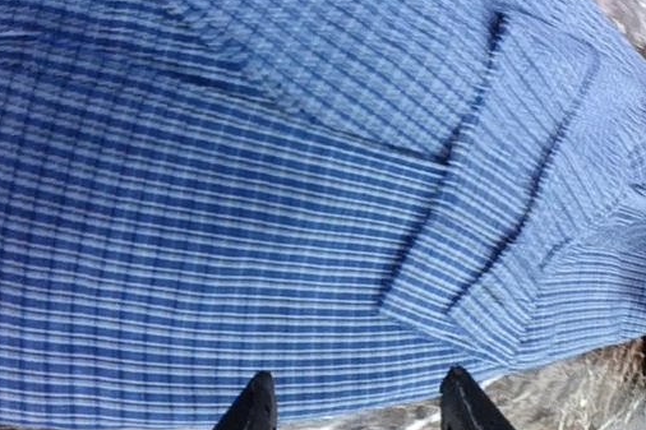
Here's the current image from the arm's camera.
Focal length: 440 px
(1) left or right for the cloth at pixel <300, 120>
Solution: left
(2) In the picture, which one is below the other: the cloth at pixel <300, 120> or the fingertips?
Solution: the fingertips
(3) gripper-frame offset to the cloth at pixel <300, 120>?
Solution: 0.8 inches left, 1.4 inches up, 3.4 inches forward
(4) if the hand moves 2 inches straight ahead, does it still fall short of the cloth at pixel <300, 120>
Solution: yes
